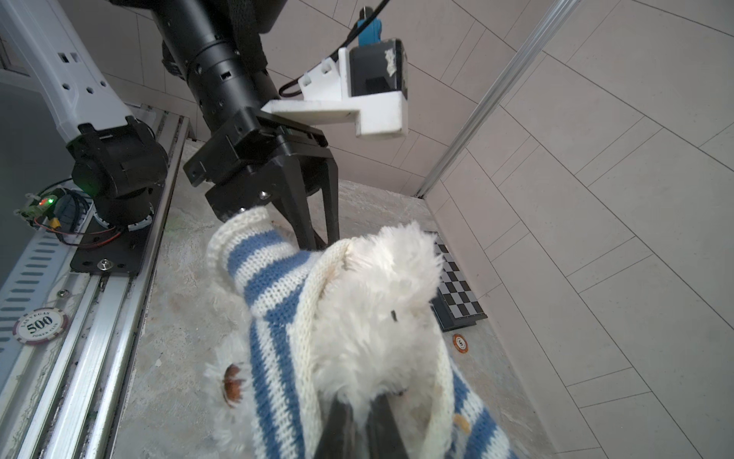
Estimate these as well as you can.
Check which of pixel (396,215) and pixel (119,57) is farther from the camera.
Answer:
Pixel (396,215)
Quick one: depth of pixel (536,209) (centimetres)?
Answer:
61.7 centimeters
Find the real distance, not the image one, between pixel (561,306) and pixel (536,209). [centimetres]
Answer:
21.2 centimeters
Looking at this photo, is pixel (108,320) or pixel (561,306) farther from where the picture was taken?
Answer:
Pixel (561,306)
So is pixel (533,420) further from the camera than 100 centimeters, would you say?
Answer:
No
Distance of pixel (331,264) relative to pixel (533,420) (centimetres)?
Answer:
66.4 centimeters
